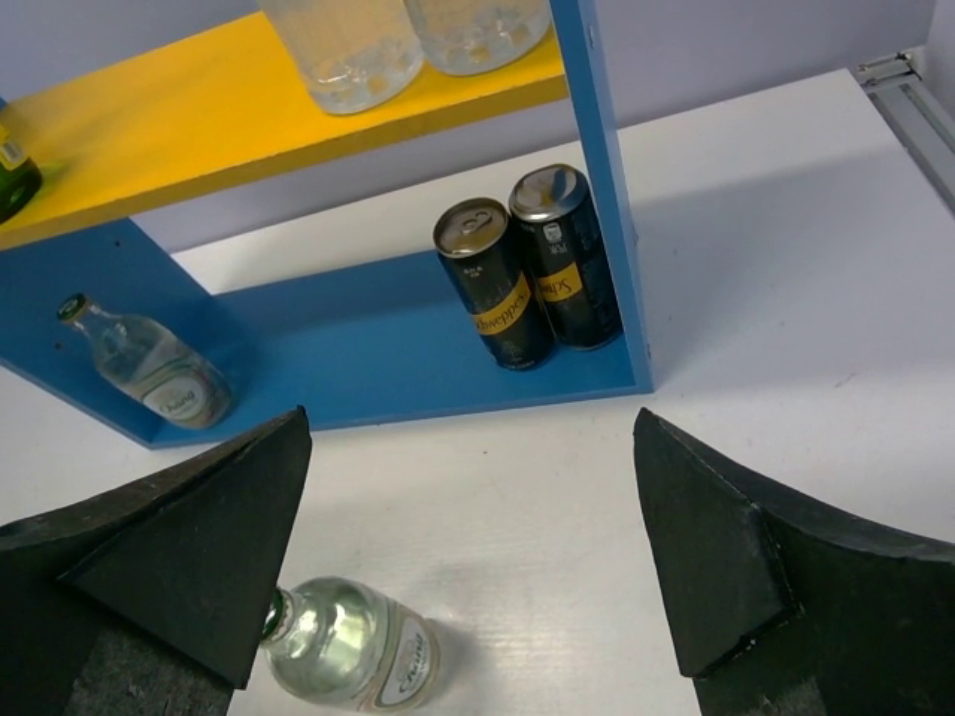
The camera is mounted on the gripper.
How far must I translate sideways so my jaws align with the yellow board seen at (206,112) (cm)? Left 16.7 cm
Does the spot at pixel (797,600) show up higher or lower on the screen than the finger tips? Lower
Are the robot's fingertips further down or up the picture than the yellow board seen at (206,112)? Down
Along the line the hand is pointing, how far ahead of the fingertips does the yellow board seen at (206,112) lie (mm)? ~253 mm
